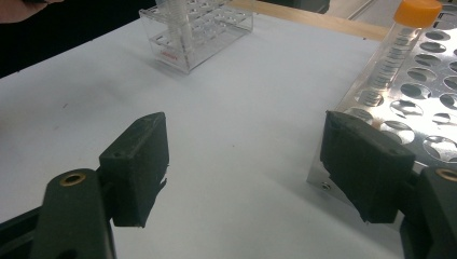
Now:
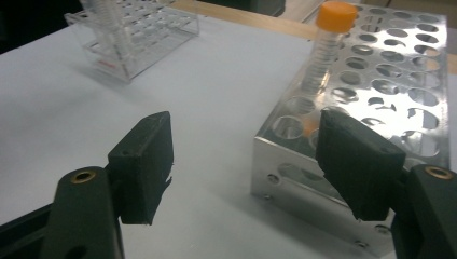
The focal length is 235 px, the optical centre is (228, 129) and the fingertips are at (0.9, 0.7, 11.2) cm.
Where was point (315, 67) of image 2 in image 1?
[386, 62]
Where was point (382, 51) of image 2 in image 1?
[455, 49]
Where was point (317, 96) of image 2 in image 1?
[385, 91]
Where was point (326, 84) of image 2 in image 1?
[394, 80]
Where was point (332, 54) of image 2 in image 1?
[406, 49]
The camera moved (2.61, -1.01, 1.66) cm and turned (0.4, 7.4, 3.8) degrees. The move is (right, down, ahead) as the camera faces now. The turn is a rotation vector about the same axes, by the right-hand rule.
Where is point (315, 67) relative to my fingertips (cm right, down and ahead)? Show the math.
In image 1: (386, 62)
Lens distortion: small
Without the rotation = (386, 62) rotated by (-0.4, -7.4, -3.8) degrees = (341, 60)
Parallax in x = 341 - 315 = 26 px
Pixels from centre = 341 - 228 = 113 px
Depth = (focal length * move right - pixels from centre * move ahead) / parallax = (235 * 2.61 - 113 * 1.66) / 26 = (613.35 - 187.58) / 26 = 425.77 / 26 = 16.4 cm
Right of the camera = (x - centre x) * depth / focal length = (315 - 228) * 16.4 / 235 = 6.1 cm
Down from the camera = (y - centre y) * depth / focal length = (67 - 129) * 16.4 / 235 = -4.3 cm
Offset = (right, down, depth) - fingertips = (6.1, -4.3, 16.4) - (0.9, 0.7, 11.2) = (5.2, -5.0, 5.2) cm
Between the fingers? no
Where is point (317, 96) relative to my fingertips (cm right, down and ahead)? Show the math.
In image 1: (385, 91)
Lens distortion: small
Without the rotation = (385, 91) rotated by (-0.4, -7.4, -3.8) degrees = (342, 87)
Parallax in x = 342 - 317 = 25 px
Pixels from centre = 342 - 228 = 114 px
Depth = (focal length * move right - pixels from centre * move ahead) / parallax = (235 * 2.61 - 114 * 1.66) / 25 = (613.35 - 189.24) / 25 = 424.11 / 25 = 17.0 cm
Right of the camera = (x - centre x) * depth / focal length = (317 - 228) * 17.0 / 235 = 6.4 cm
Down from the camera = (y - centre y) * depth / focal length = (96 - 129) * 17.0 / 235 = -2.4 cm
Offset = (right, down, depth) - fingertips = (6.4, -2.4, 17.0) - (0.9, 0.7, 11.2) = (5.5, -3.1, 5.8) cm
Between the fingers? no
